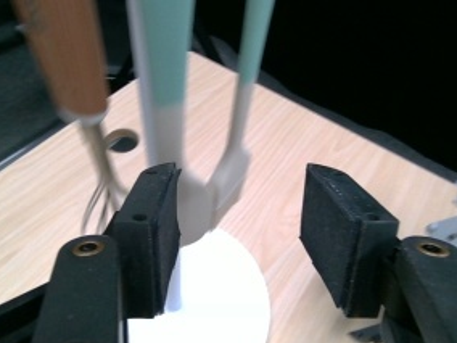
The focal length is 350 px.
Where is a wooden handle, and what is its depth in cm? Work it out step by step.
Location: (61, 23)
Edge pixels: (38, 60), (103, 49)
Size in pixels = sqrt((103 - 38)^2 + (60 - 49)^2) = 66 px
Physical size: about 2.0 cm
Depth = focal length * physical size / size in pixels = 350 * 2.0 / 66 = 10.6 cm
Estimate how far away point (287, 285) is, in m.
0.409
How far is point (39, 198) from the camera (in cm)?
44.7
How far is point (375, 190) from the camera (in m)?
0.506
